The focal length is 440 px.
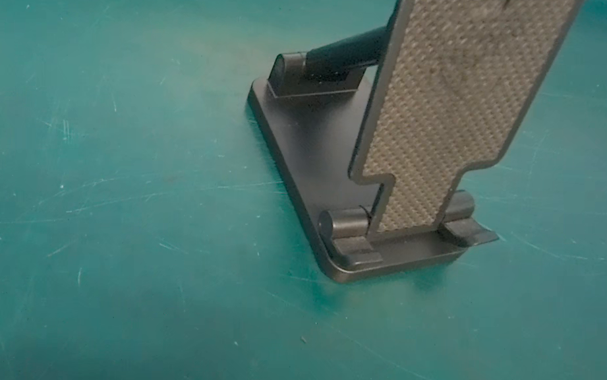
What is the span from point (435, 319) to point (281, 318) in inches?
2.56

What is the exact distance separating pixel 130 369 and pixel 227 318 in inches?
1.63

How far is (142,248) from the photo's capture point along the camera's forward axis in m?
0.173

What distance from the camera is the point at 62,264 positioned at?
0.157 meters

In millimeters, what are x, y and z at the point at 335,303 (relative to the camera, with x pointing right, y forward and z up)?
(11, 190, -43)

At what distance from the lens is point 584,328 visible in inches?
8.88

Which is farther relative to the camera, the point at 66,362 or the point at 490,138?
the point at 490,138

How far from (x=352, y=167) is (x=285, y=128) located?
0.070 metres

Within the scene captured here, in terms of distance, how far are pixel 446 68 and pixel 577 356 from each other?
0.425 ft

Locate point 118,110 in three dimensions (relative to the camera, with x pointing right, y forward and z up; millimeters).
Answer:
(-94, 211, 38)

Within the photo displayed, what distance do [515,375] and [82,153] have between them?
199 millimetres

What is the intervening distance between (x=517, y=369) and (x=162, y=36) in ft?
0.752

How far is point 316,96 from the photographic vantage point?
9.83 inches

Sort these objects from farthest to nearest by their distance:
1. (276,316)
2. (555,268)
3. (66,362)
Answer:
(555,268), (276,316), (66,362)

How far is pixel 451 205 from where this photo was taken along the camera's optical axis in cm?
21.3

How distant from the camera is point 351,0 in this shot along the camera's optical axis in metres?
0.334

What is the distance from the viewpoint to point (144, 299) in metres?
0.161

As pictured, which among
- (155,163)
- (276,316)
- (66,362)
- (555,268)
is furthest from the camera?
(555,268)

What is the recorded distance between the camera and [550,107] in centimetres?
32.3

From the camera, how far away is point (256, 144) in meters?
0.229

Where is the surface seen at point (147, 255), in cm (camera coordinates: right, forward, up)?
(-6.4, 17.3, -2.6)

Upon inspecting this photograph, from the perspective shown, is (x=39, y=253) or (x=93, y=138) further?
(x=93, y=138)
